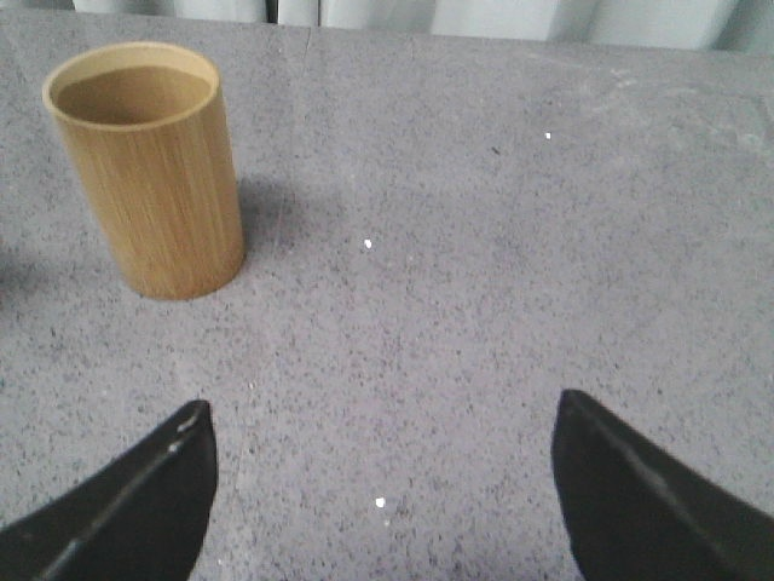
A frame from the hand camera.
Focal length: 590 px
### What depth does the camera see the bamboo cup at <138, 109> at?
About 334 mm

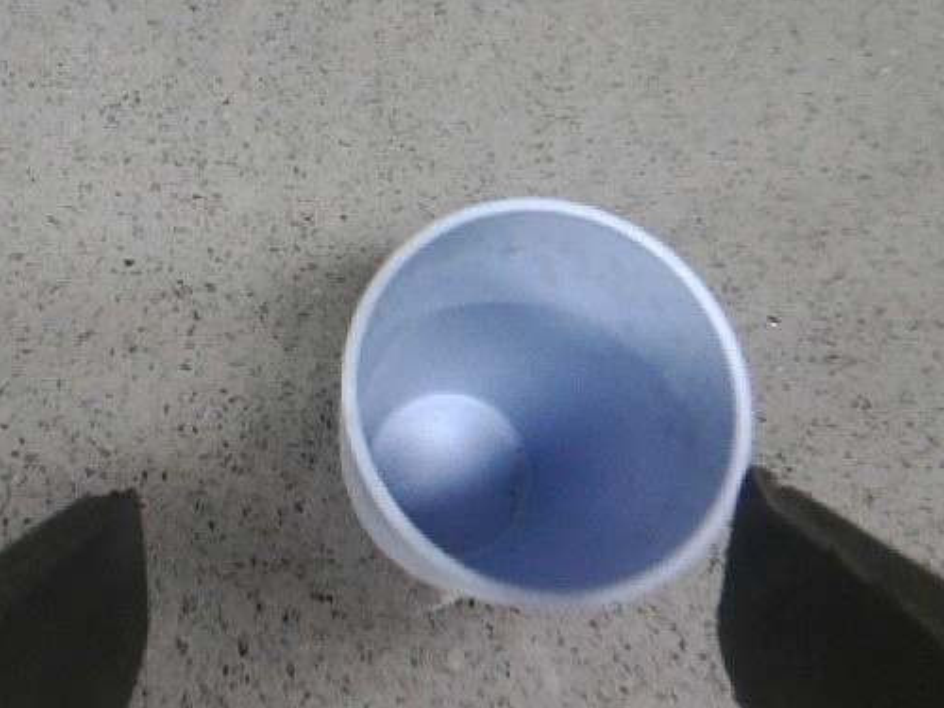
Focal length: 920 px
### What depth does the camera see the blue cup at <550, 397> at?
About 251 mm

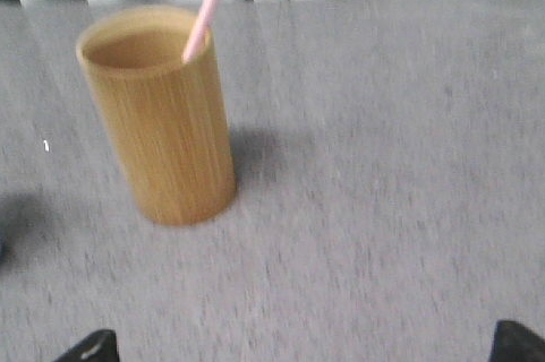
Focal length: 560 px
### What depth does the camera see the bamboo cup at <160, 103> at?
About 334 mm

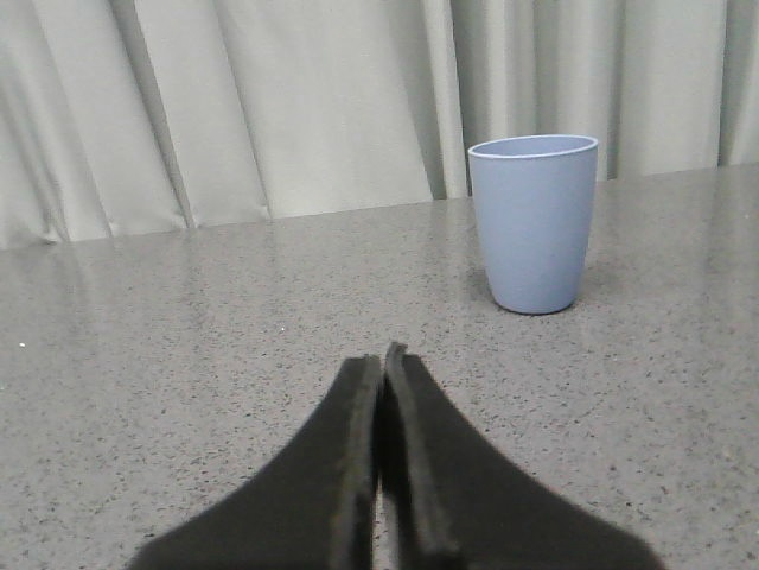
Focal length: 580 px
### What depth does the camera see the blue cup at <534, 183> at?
About 337 mm

